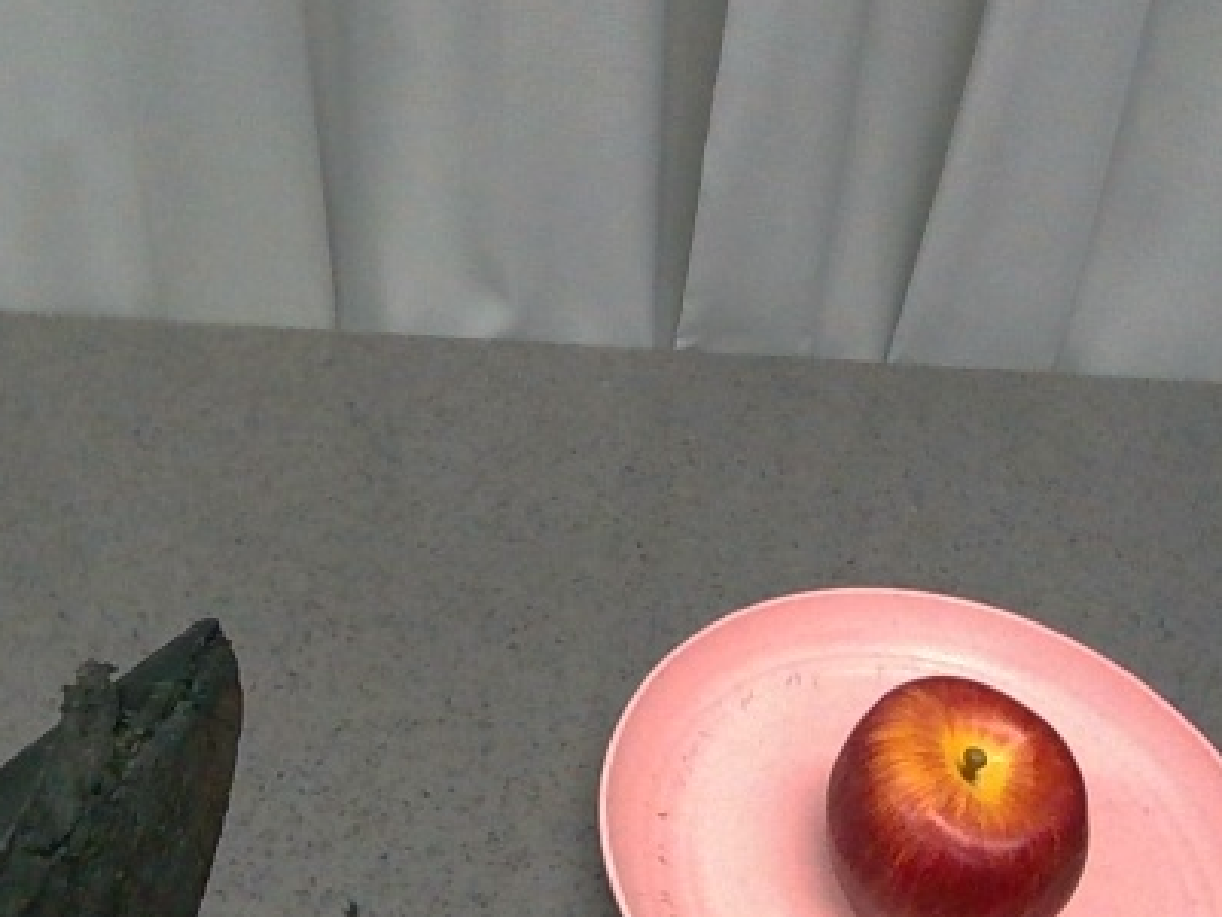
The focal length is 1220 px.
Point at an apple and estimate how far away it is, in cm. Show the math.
Location: (958, 808)
Opposite edges: (827, 817), (1086, 817)
Apparent size = 1086 − 827 = 259 px
Physical size ≈ 7.5 cm
Distance = focal length × physical size ÷ apparent size = 1220 × 7.5 ÷ 259 = 35.3 cm
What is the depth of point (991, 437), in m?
0.657
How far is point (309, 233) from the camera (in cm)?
67.1
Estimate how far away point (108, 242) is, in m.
0.675
